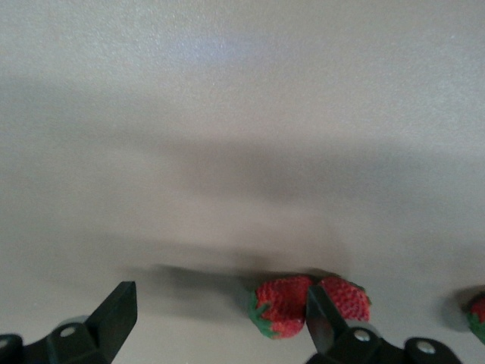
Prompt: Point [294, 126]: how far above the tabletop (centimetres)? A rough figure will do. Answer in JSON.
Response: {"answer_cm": 0}

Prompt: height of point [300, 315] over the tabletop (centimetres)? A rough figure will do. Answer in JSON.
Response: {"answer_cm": 2}

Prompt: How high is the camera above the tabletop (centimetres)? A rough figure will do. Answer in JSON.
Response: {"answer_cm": 15}

